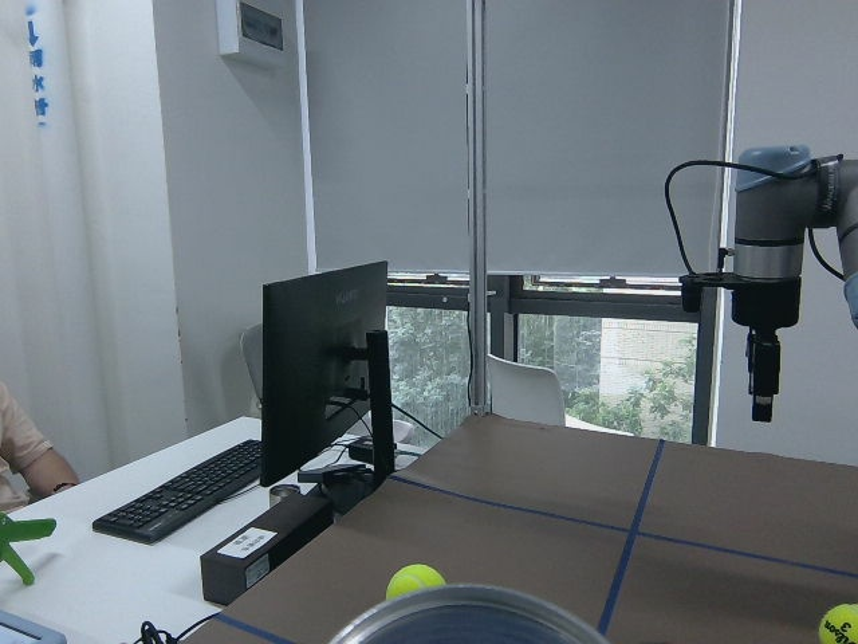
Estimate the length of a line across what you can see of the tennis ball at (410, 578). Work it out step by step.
Physical size ≈ 5.7 cm
Endpoints: (387, 585), (438, 571)
Size in pixels = √((438 - 387)² + (585 - 571)²) = 53 px
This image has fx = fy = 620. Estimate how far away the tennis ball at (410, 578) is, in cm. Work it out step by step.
Depth = focal length × physical size / size in pixels = 620 × 5.7 / 53 = 66.7 cm
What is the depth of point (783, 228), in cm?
70.8
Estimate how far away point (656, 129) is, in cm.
222.7
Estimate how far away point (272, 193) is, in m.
2.571
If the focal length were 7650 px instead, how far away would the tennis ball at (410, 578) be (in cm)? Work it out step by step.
Depth = focal length × physical size / size in pixels = 7650 × 5.7 / 53 = 822.7 cm
